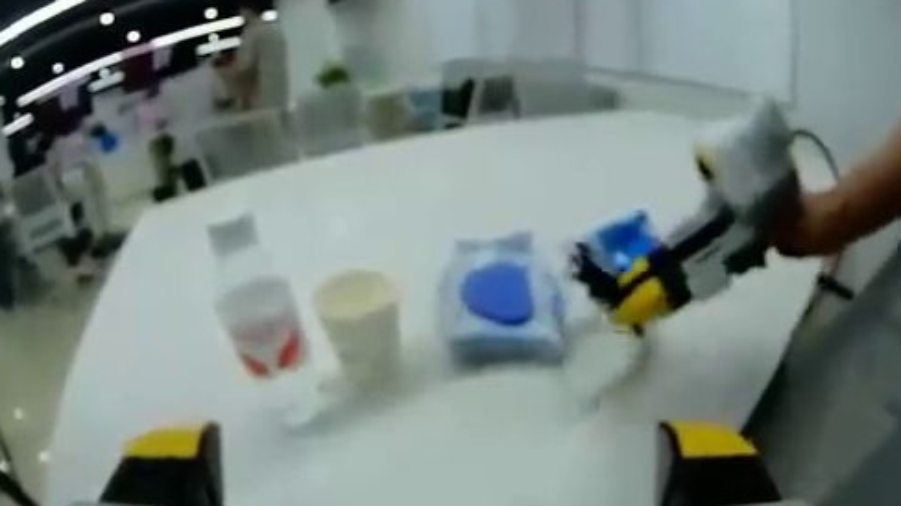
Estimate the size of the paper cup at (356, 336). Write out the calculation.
Real span ≈ 9.5 cm
Opposite edges: (356, 272), (356, 381)
Span in the image = 381 - 272 = 109 px
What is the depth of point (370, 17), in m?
5.02
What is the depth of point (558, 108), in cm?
166.1
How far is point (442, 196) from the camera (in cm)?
73.6
